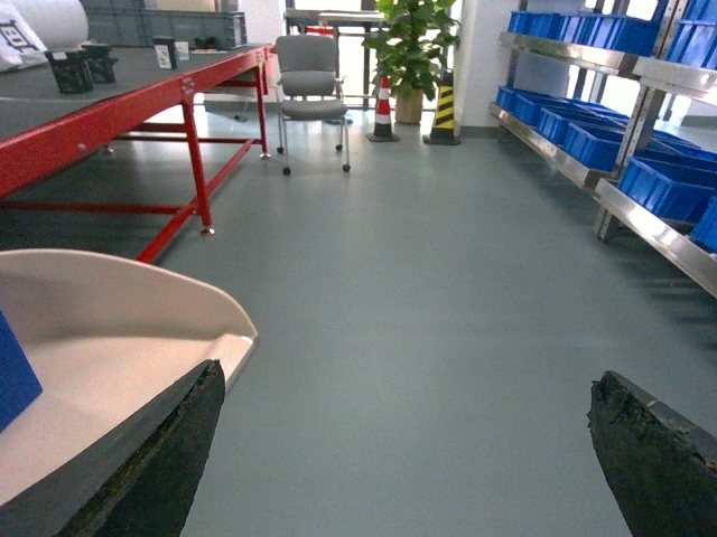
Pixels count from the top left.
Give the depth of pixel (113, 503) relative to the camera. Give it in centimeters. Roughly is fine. 6 centimeters.
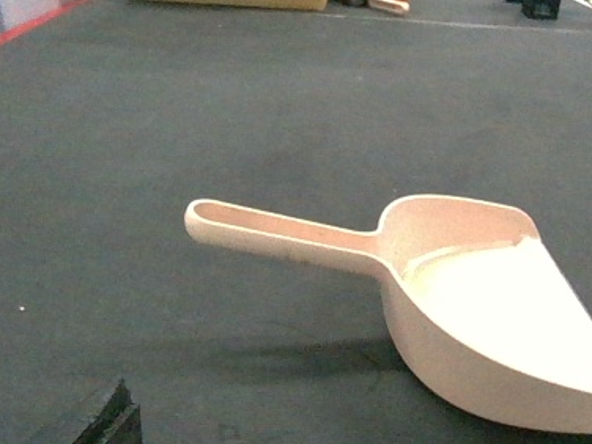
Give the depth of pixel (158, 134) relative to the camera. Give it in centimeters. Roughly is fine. 78 centimeters.
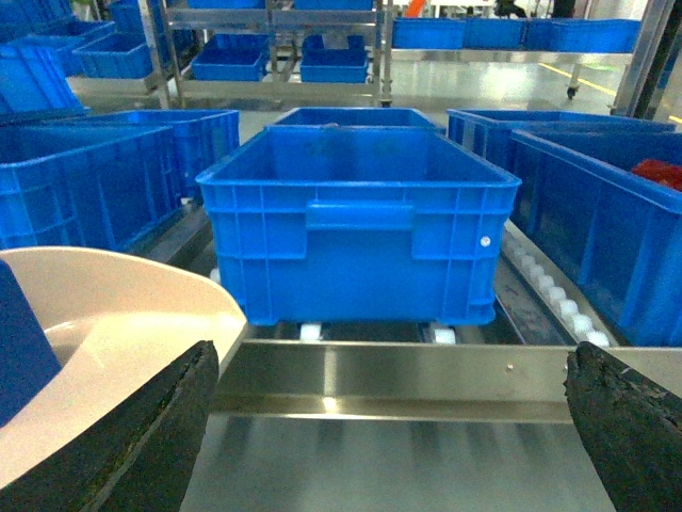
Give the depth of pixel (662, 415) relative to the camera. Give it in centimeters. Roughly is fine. 8 centimeters.
